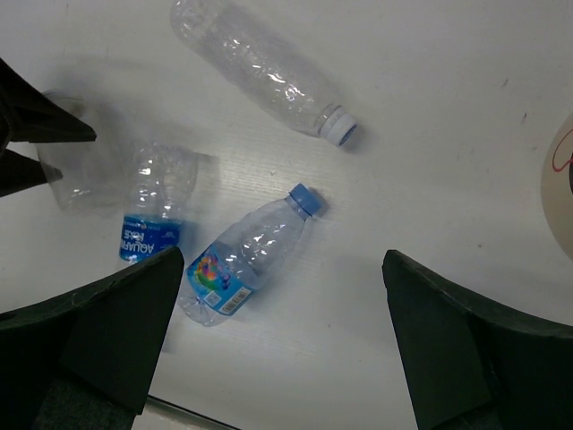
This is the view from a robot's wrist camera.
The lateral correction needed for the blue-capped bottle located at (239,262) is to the left.
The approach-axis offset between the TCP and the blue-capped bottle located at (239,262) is 3.4 in.
